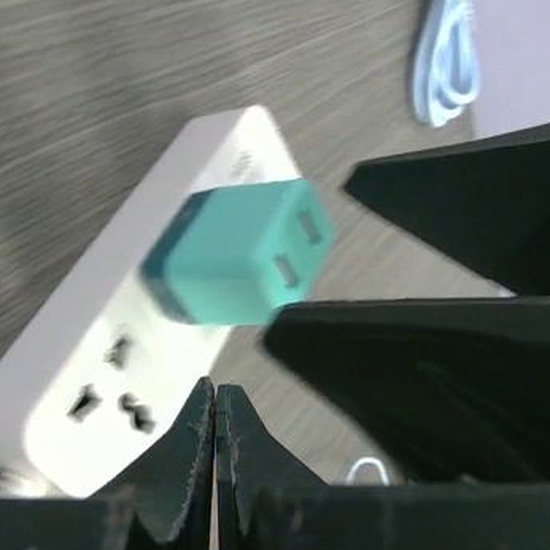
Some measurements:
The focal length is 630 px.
Pushing the socket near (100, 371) in a straight line until it touches the teal plug: which way does the socket travel in the camera's view, right or left?
1) left
2) right
=> 2
A card covers exactly one half of the image, right or left. Which half must it be if the socket is hidden?
1) left
2) right
=> 1
